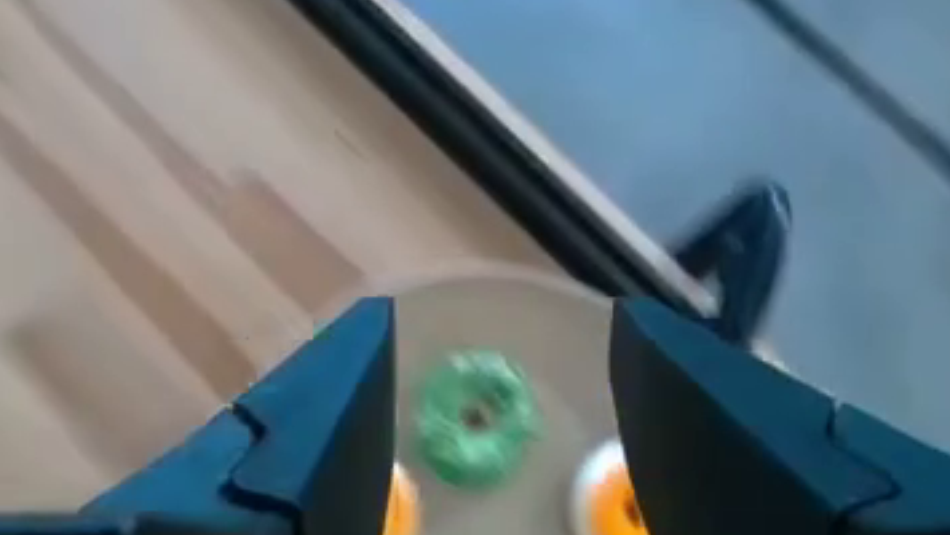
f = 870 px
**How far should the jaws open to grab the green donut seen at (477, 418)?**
1.9 inches

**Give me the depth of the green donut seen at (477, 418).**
12.6 inches

